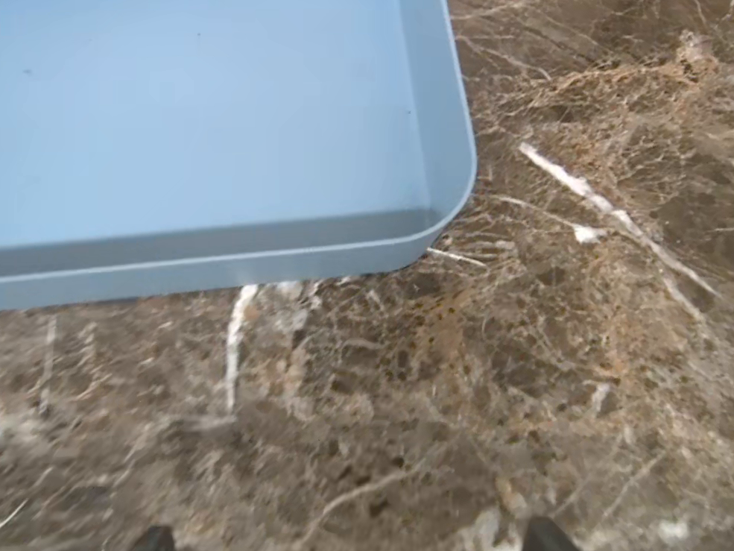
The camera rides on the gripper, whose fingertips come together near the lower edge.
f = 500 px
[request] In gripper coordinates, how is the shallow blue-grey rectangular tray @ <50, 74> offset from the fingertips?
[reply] left: 13.0 centimeters; up: 5.9 centimeters; forward: 16.3 centimeters
